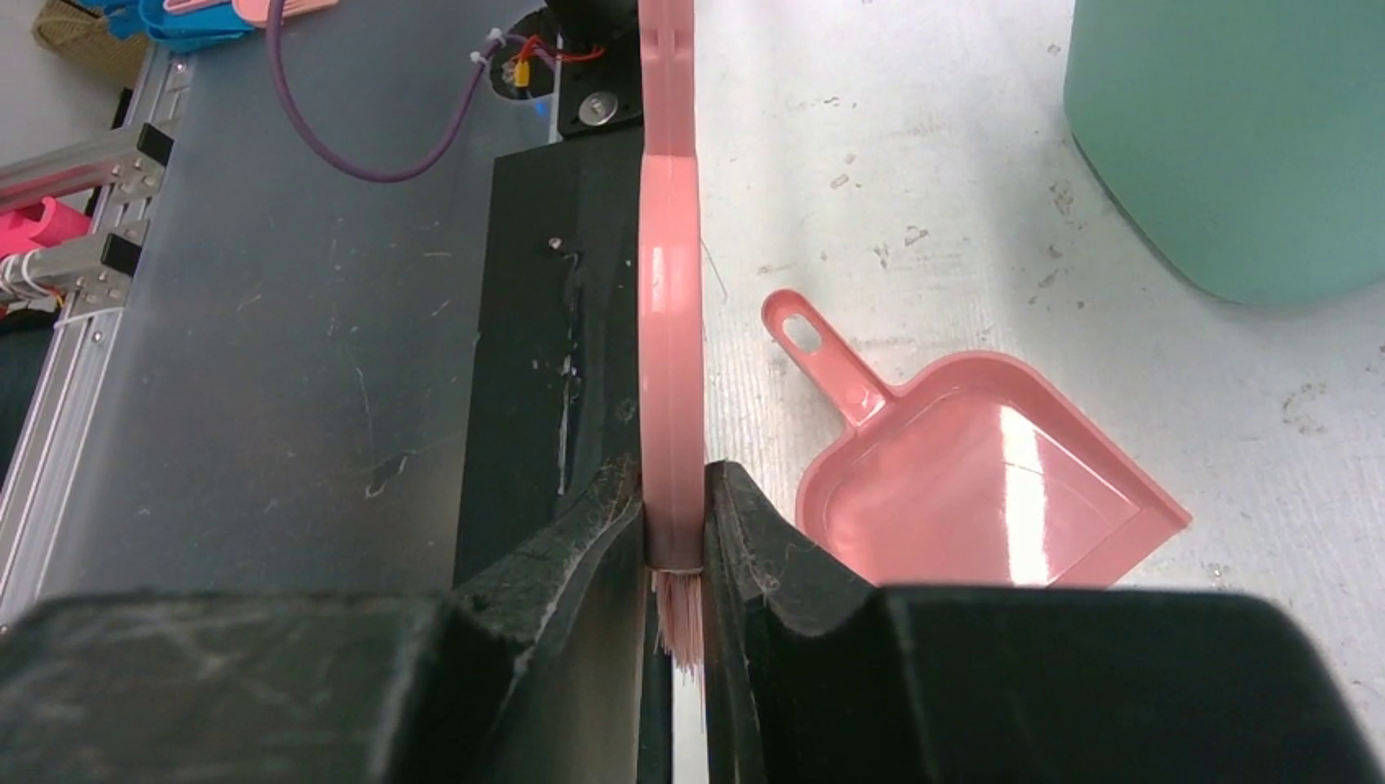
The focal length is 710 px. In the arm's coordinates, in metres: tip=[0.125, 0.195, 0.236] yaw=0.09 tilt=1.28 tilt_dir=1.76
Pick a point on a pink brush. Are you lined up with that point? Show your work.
Pink brush: at (670, 221)
Going straight down, the gripper lands at: (828, 594)
Error right in the picture ≈ 0.016 m, ignoring height (the point only appears left of the landing spot because of the viewpoint)
Error up in the picture ≈ 0.027 m
Picture right, in the arm's axes = (cos(yaw), sin(yaw)) = (cos(0.09), sin(0.09)) = (0.996, 0.090)
Picture up, in the arm's axes = (-sin(yaw), cos(yaw)) = (-0.090, 0.996)
Move = error right · picture right + error up · picture up = 0.016 · (0.996, 0.090) + 0.027 · (-0.090, 0.996) = (0.014, 0.028) m
Target = tip + move = (0.125, 0.195) + (0.014, 0.028) = (0.139, 0.223) m
Distance to move = √(0.014² + 0.028²) = 0.031 m
Lined up (within 0.02 m)? 0.031 ≥ 0.02, so no
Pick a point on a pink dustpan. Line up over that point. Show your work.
Pink dustpan: at (974, 489)
Going straight down, the gripper lands at: (828, 594)
Error right in the picture ≈ 0.075 m
Error up in the picture ≈ 0.046 m
Picture right, in the arm's axes = (cos(yaw), sin(yaw)) = (cos(0.09), sin(0.09)) = (0.996, 0.090)
Picture up, in the arm's axes = (-sin(yaw), cos(yaw)) = (-0.090, 0.996)
Move = error right · picture right + error up · picture up = 0.075 · (0.996, 0.090) + 0.046 · (-0.090, 0.996) = (0.071, 0.053) m
Target = tip + move = (0.125, 0.195) + (0.071, 0.053) = (0.196, 0.248) m
Distance to move = √(0.071² + 0.053²) = 0.089 m
Already lined up (within 0.02 m)? 0.089 ≥ 0.02, so no
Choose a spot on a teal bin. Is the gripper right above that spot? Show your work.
Teal bin: at (1224, 97)
Going straight down, the gripper lands at: (828, 594)
Error right in the picture ≈ 0.170 m
Error up in the picture ≈ 0.151 m
Picture right, in the arm's axes = (cos(yaw), sin(yaw)) = (cos(0.09), sin(0.09)) = (0.996, 0.090)
Picture up, in the arm's axes = (-sin(yaw), cos(yaw)) = (-0.090, 0.996)
Move = error right · picture right + error up · picture up = 0.170 · (0.996, 0.090) + 0.151 · (-0.090, 0.996) = (0.156, 0.166) m
Target = tip + move = (0.125, 0.195) + (0.156, 0.166) = (0.281, 0.361) m
Distance to move = √(0.156² + 0.166²) = 0.228 m
Lined up (within 0.02 m)? 0.228 ≥ 0.02, so no
